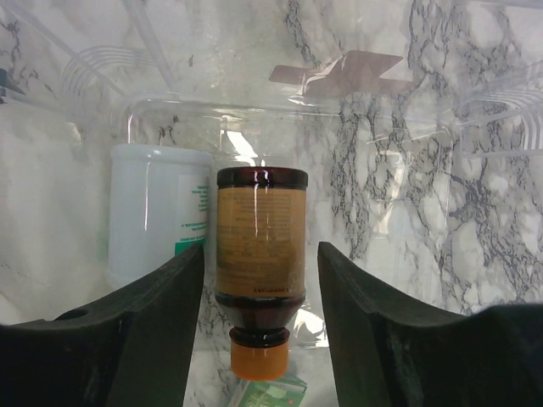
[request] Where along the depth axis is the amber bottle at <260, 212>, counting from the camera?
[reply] 14.9 cm
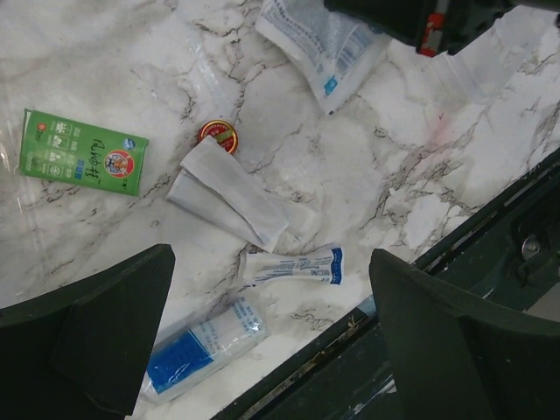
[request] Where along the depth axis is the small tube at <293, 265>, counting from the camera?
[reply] 25.4 cm
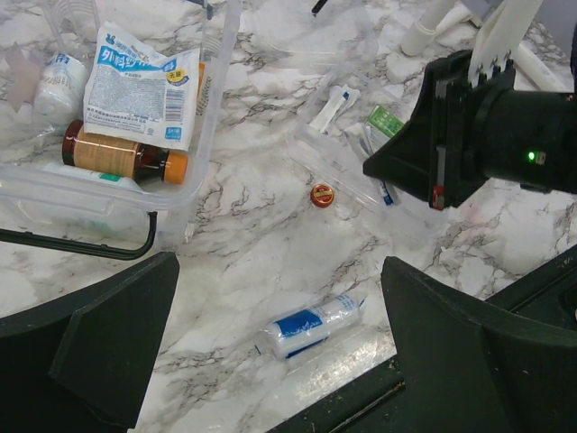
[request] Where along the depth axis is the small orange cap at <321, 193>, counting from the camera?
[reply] 38.6 cm
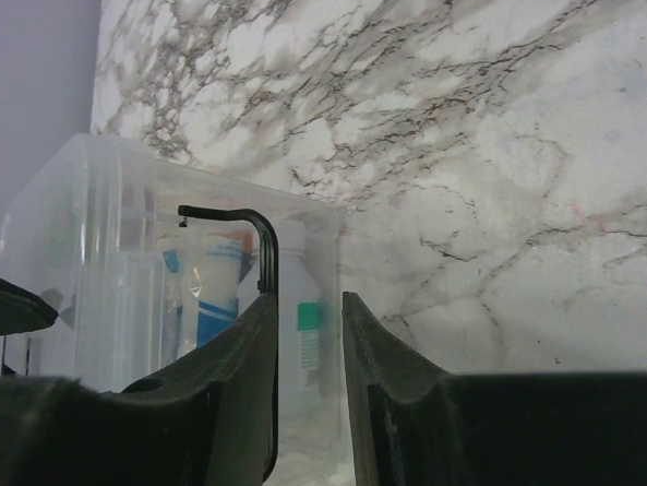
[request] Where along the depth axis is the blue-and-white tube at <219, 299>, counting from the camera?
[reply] 22.8 cm
